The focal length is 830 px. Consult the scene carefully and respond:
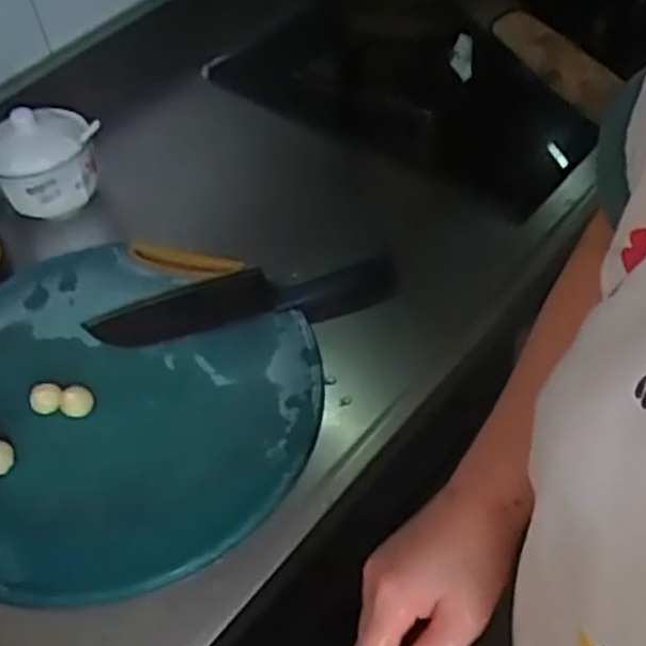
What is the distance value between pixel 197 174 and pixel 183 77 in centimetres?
14.6

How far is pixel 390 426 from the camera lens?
66.1 cm

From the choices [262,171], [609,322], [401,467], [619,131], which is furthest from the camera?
[262,171]

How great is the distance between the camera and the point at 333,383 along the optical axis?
0.694m

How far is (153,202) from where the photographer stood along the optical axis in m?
0.876

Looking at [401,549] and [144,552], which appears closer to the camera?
[401,549]

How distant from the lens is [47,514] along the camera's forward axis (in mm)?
619

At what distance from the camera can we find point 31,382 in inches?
26.91

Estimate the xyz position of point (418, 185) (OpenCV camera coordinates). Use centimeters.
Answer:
(10.6, -15.2, 91.8)

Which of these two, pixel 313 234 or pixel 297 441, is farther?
pixel 313 234

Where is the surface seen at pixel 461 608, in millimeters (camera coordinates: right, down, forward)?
(73, 151, 429)

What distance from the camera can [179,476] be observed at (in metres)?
0.635

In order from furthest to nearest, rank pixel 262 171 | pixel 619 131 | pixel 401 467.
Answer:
1. pixel 262 171
2. pixel 401 467
3. pixel 619 131

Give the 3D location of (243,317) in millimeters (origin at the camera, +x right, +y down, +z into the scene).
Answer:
(-71, -5, 740)

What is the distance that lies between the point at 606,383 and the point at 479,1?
1.643 feet

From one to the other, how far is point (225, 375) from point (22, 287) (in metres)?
0.215

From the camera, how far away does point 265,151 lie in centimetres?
88.6

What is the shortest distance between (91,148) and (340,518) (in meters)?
0.425

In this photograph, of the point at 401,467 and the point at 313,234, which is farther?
the point at 313,234

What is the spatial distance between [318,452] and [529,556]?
29.0 cm

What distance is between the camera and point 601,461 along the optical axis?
314mm

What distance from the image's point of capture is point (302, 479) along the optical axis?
627 millimetres

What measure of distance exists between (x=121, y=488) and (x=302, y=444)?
142 millimetres
